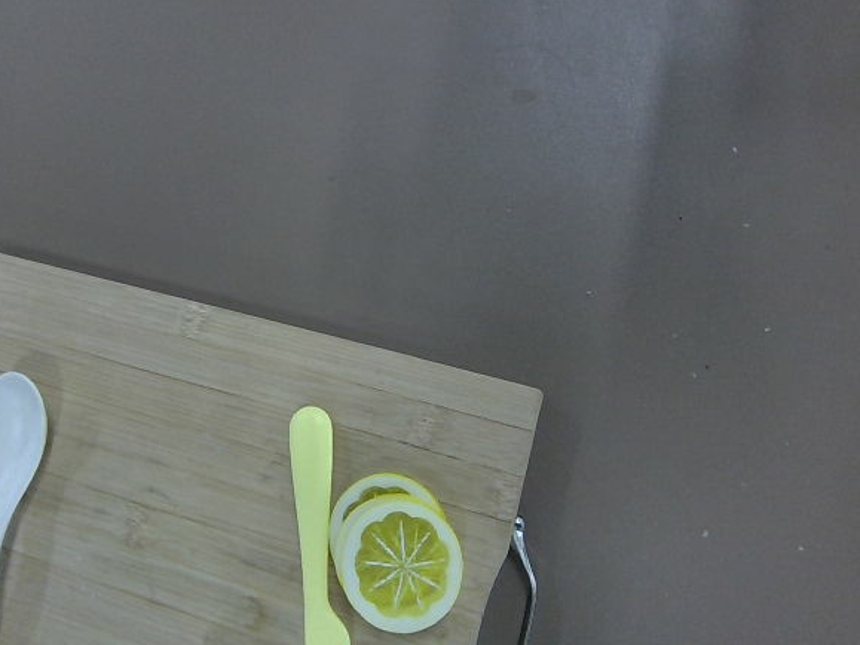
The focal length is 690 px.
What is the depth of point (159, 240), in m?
0.394
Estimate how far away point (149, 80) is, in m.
0.408
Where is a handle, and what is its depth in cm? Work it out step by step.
Location: (311, 428)
Endpoints: (311, 406), (311, 616)
Size in the image = 616 - 406 = 210 px
True size ≈ 9.9 cm
Distance = focal length × true size / size in the image = 690 × 9.9 / 210 = 32.5 cm
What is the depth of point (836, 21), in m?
0.349
